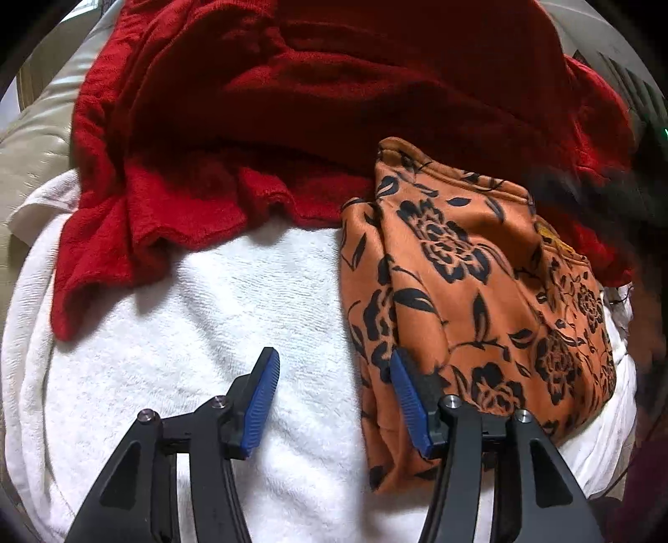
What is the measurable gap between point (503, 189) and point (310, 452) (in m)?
0.243

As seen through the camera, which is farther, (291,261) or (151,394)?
(291,261)

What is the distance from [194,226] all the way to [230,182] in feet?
0.165

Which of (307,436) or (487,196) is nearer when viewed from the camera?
(307,436)

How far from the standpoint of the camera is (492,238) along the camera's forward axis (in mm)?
163

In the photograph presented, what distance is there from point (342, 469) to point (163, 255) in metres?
0.184

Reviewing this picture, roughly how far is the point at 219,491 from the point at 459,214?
191mm

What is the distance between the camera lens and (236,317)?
0.152 meters

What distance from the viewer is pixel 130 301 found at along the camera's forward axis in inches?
5.41

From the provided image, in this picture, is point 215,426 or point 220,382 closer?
point 215,426

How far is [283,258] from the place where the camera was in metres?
0.179

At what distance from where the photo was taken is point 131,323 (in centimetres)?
13.1

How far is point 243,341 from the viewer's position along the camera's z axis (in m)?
0.146

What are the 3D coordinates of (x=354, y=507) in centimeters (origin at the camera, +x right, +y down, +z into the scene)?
(1.3, 13.6, 11.4)

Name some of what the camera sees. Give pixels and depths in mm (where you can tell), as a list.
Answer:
- crumpled deep red knitted garment [317,104]
- white terry towel [200,333]: 142 mm
- beige cushion [38,150]

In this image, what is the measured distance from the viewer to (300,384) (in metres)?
0.144

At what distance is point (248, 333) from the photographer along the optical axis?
0.489 ft

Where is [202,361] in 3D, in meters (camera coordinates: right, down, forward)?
(-0.078, 0.045, 0.135)
